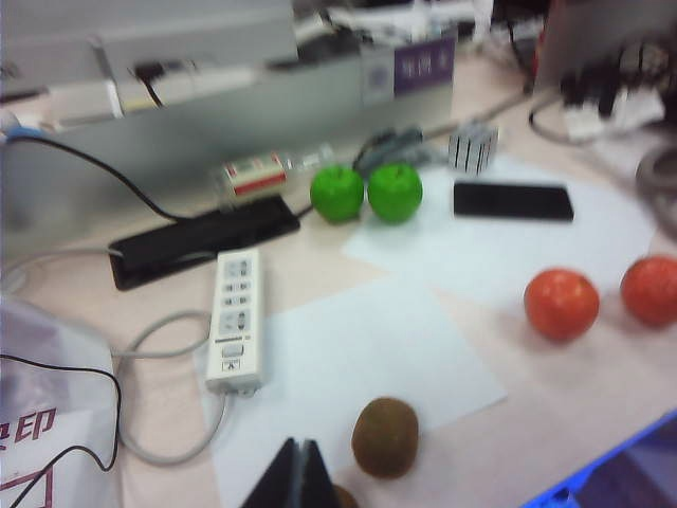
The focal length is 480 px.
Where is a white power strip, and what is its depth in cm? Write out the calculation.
Pixel: (236, 328)
Edges: (210, 320), (261, 321)
Size in pixels = sqrt((261 - 210)^2 + (321 - 320)^2) = 51 px
Real size ≈ 5.8 cm
Distance = focal length * real size / size in pixels = 480 * 5.8 / 51 = 54.6 cm
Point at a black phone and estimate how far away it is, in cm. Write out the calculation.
Pixel: (478, 200)
Edges: (453, 199), (571, 203)
Size in pixels = sqrt((571 - 453)^2 + (203 - 199)^2) = 118 px
Real size ≈ 16.9 cm
Distance = focal length * real size / size in pixels = 480 * 16.9 / 118 = 68.7 cm
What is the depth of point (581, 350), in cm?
53.7
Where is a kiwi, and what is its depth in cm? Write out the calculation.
Pixel: (386, 425)
Edges: (353, 436), (417, 439)
Size in pixels = sqrt((417 - 353)^2 + (439 - 436)^2) = 64 px
Real size ≈ 5.8 cm
Distance = focal length * real size / size in pixels = 480 * 5.8 / 64 = 43.5 cm
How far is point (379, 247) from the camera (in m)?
0.679
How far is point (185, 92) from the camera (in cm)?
78.1
